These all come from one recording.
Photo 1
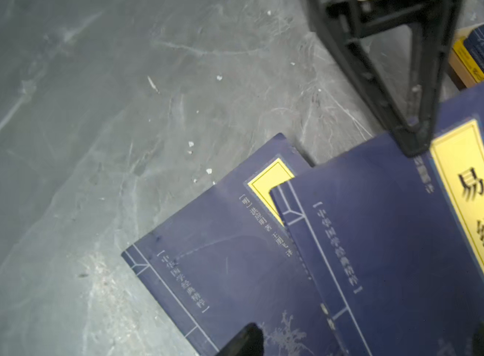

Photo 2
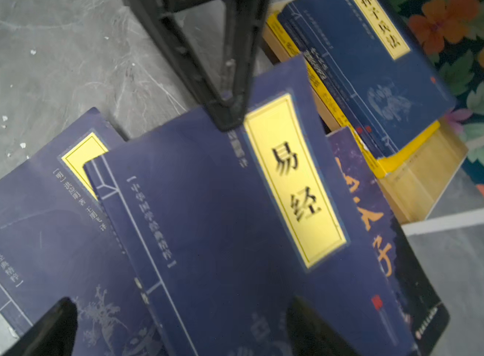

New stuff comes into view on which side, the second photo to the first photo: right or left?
left
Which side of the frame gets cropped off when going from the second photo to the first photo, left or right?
right
